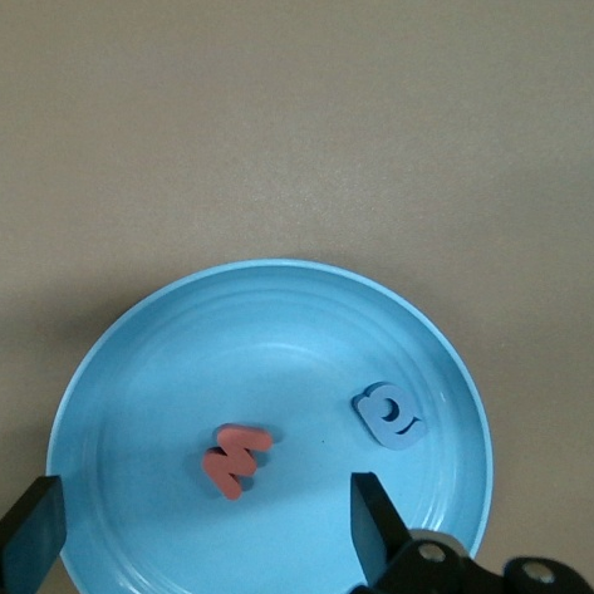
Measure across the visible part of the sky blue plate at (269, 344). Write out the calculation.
Actual size: about 18.9 cm
Opposite edges: (53, 431), (487, 431)
Apparent size = 487 - 53 = 434 px
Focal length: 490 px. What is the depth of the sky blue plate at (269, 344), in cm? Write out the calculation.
Depth = focal length * actual size / apparent size = 490 * 18.9 / 434 = 21.3 cm
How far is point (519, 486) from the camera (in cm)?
24.3
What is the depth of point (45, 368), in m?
0.230
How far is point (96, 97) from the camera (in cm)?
22.2
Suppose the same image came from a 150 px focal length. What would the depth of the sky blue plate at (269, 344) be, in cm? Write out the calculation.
Depth = focal length * actual size / apparent size = 150 * 18.9 / 434 = 6.5 cm
